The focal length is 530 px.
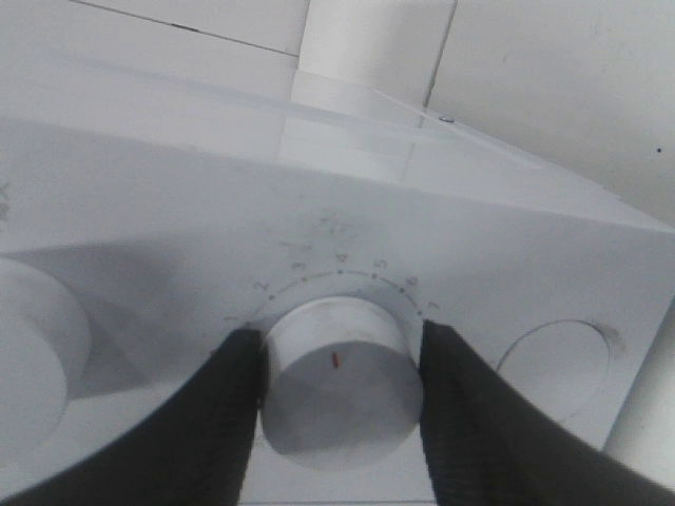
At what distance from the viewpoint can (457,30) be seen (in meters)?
0.366

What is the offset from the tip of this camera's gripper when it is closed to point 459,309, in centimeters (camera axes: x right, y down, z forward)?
(2.9, -1.3, 0.6)

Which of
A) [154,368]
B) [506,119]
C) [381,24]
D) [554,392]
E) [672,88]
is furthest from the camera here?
[381,24]

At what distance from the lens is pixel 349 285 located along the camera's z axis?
0.115 metres

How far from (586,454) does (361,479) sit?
0.079 metres

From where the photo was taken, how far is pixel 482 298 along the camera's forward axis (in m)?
0.129

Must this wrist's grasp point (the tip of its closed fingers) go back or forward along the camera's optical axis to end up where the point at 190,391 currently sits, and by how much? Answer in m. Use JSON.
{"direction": "back", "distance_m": 0.032}

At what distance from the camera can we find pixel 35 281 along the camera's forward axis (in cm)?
10.5

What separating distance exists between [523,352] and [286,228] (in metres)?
0.078

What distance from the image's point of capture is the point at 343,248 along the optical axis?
112mm

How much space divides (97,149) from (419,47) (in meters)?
0.363

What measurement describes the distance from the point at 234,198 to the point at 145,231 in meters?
0.020

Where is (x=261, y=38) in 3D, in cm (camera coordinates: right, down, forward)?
(-12.1, -30.9, 84.3)

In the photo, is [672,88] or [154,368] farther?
[672,88]

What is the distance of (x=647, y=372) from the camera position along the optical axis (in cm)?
17.6

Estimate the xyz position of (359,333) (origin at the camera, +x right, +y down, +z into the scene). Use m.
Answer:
(0.004, 0.019, 0.101)

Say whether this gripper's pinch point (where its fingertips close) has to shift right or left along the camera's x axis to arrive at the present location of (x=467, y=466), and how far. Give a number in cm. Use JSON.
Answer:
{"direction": "right", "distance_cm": 2.1}

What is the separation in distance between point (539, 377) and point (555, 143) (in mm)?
133

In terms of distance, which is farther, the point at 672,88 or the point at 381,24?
the point at 381,24

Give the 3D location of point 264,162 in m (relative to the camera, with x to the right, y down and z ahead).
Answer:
(-0.015, -0.014, 0.105)

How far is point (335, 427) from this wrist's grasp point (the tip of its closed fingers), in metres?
0.018

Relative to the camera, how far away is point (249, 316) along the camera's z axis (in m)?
0.115

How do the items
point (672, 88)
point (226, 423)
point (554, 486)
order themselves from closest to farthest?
point (554, 486)
point (226, 423)
point (672, 88)

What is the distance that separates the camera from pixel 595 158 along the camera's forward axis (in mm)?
217

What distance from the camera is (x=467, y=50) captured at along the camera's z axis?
0.348 metres

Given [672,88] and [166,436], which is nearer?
[166,436]

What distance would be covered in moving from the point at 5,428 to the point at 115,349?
0.024m
